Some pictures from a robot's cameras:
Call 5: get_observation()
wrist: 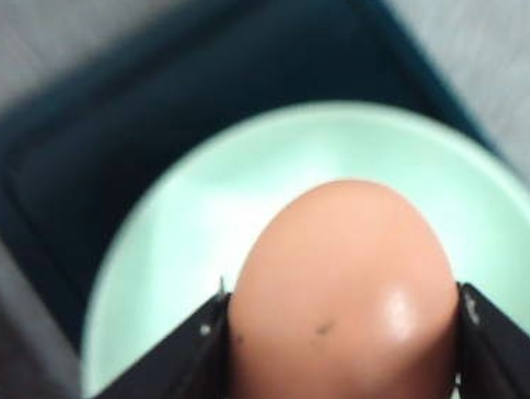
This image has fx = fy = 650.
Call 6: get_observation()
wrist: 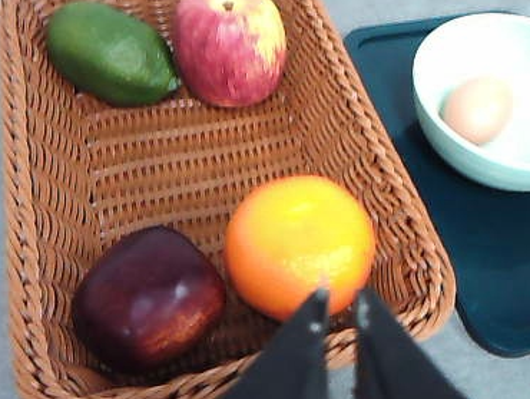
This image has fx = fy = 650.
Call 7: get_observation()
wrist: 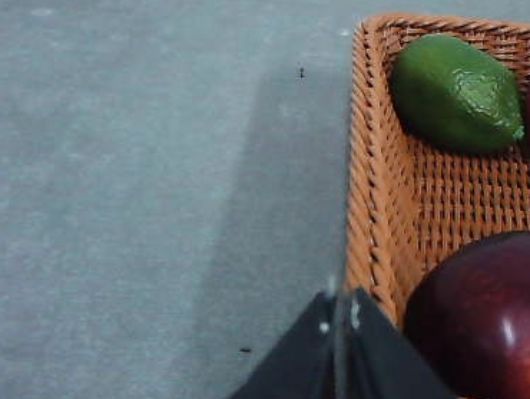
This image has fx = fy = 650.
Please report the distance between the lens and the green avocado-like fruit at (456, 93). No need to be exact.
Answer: 332 mm
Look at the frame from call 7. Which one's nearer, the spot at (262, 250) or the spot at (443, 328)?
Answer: the spot at (443, 328)
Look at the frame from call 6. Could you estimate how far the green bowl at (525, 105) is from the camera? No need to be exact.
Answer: 443 mm
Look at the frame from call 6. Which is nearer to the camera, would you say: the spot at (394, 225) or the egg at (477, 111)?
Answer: the spot at (394, 225)
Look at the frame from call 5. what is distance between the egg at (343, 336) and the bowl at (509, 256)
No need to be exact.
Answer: 102 mm
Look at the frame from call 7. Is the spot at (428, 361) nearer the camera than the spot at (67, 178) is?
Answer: yep
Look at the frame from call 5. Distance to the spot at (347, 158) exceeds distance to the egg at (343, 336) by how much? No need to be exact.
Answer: 94 mm
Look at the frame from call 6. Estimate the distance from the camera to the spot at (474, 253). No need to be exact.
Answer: 389 mm
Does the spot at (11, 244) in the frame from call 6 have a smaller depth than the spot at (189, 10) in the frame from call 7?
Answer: yep
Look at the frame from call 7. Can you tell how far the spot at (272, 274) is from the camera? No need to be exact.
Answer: 299 mm
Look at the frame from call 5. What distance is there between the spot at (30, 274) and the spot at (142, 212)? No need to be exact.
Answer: 74 mm
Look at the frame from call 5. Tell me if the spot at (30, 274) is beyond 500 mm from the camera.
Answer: nope
